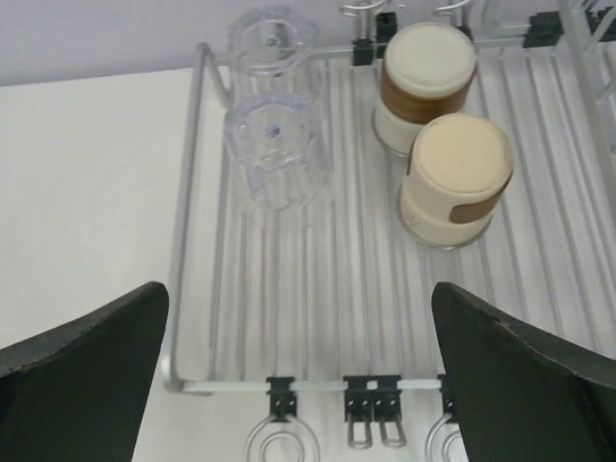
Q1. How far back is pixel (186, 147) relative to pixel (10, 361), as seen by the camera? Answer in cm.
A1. 26.8 cm

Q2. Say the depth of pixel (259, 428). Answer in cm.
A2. 29.2 cm

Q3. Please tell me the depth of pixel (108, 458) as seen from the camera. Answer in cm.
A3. 10.7 cm

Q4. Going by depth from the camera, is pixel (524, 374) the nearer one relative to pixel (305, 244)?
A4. Yes

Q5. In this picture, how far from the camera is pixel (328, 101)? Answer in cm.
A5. 46.8 cm

